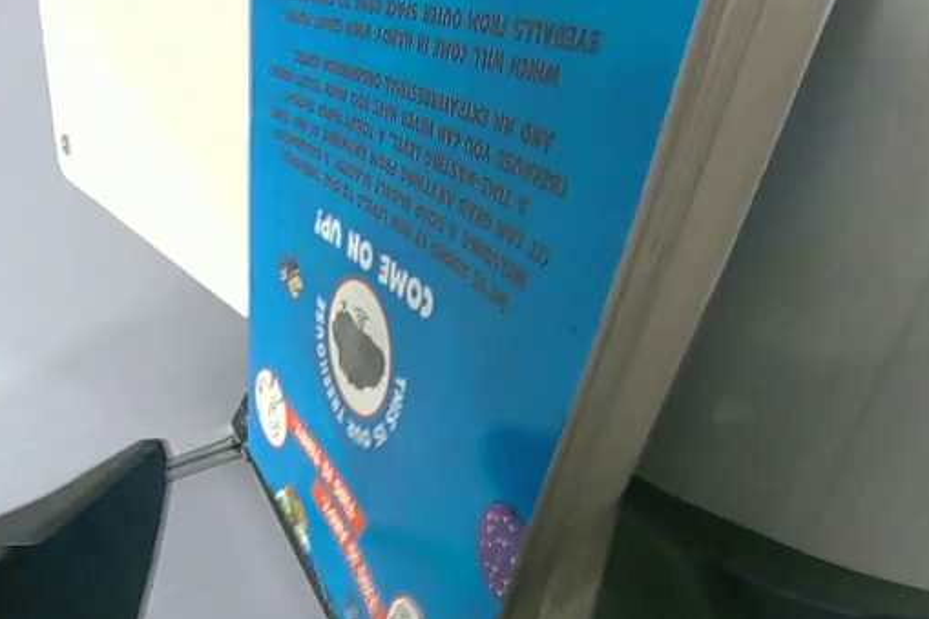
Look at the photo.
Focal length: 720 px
you're the gripper. is the blue cover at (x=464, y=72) less than 0.035 m from your fingertips? Yes or no?
=> No.
